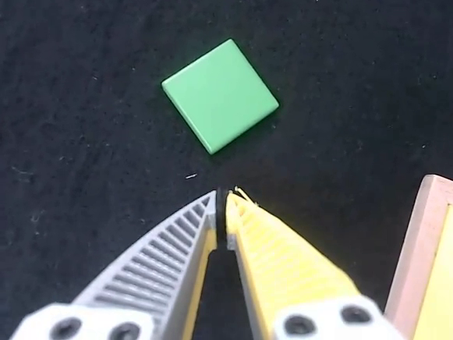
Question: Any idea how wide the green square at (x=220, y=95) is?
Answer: about 0.035 m

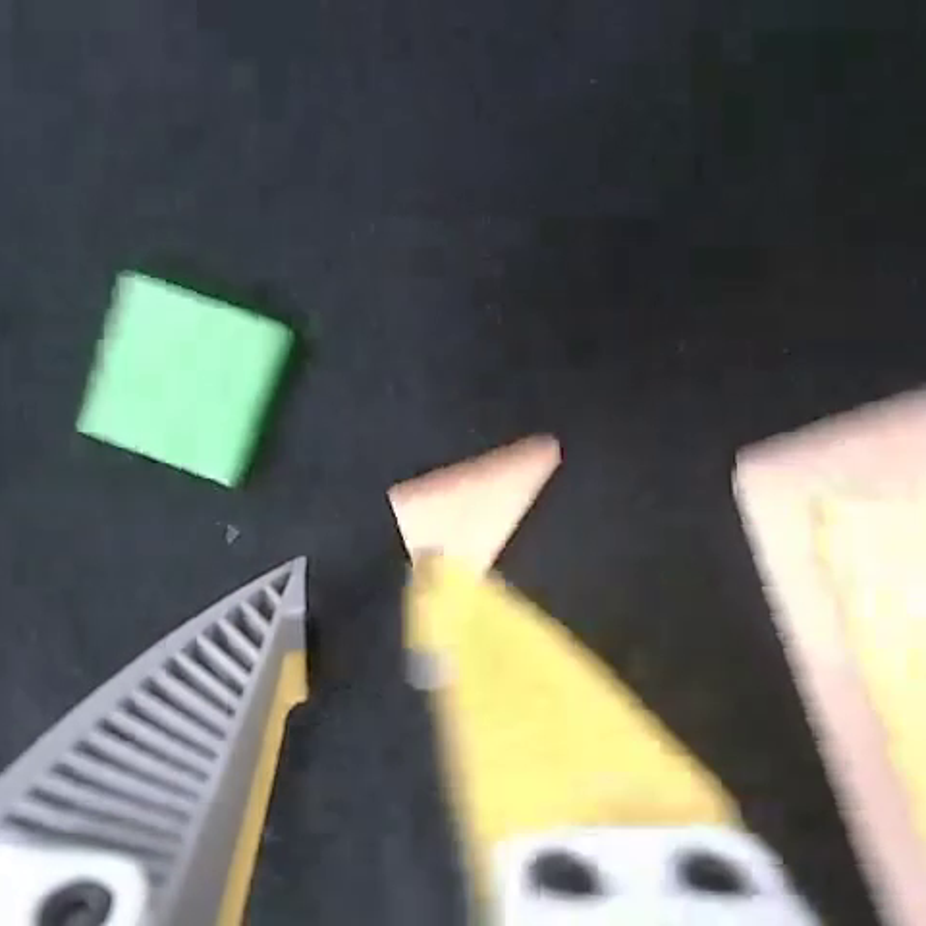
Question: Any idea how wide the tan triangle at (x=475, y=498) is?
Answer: about 0.020 m

